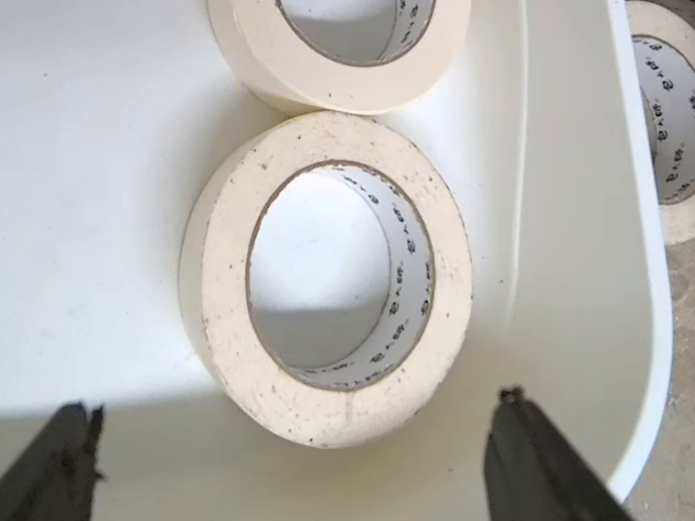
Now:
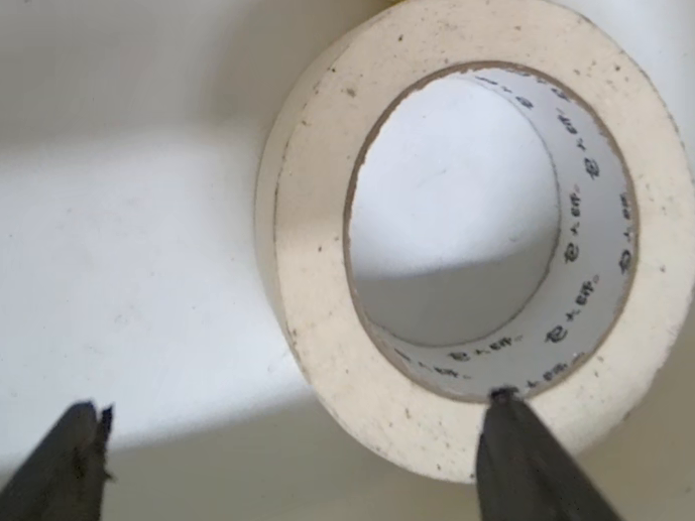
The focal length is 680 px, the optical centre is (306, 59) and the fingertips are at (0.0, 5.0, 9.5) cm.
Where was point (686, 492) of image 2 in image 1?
[450, 471]
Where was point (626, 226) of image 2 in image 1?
[427, 284]
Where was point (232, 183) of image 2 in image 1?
[168, 227]
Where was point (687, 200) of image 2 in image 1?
[466, 271]
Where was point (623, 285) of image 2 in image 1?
[422, 323]
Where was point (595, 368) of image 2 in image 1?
[398, 376]
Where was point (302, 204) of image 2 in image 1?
[223, 234]
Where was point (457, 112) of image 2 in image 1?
[328, 200]
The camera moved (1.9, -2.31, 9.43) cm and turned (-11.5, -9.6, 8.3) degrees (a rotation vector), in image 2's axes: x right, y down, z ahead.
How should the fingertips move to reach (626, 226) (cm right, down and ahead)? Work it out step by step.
Same point in image 1: (427, 284)
Lens distortion: small, but non-square pixels can throw off triangulation
Depth ~ 18.2 cm
Right of the camera ~ 8.6 cm
Down from the camera ~ 4.2 cm
From the fingertips = (right, down, depth) - fingertips = (8.6, 4.2, 18.2) - (0.0, 5.0, 9.5) = (8.6, -0.8, 8.7) cm
Between the fingers? no
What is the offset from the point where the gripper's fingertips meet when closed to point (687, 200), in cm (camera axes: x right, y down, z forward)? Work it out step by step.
Same point in image 1: (466, 271)
Lens distortion: small, but non-square pixels can throw off triangulation
Depth ~ 18.3 cm
Right of the camera ~ 10.3 cm
Down from the camera ~ 3.5 cm
From the fingertips = (right, down, depth) - fingertips = (10.3, 3.5, 18.3) - (0.0, 5.0, 9.5) = (10.3, -1.5, 8.8) cm
Between the fingers? no
